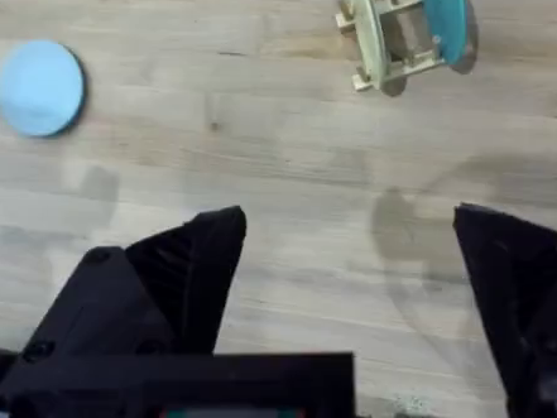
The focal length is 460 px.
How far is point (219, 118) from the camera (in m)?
0.524
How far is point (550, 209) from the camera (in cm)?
46.6
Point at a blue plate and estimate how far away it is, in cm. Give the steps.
Pixel: (39, 87)
Edge pixels: (40, 41), (40, 135)
Apparent span = 135 − 41 = 94 px
Real span ≈ 11.4 cm
Distance = focal length × real span / apparent span = 460 × 11.4 / 94 = 55.8 cm
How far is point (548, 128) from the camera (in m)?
0.467
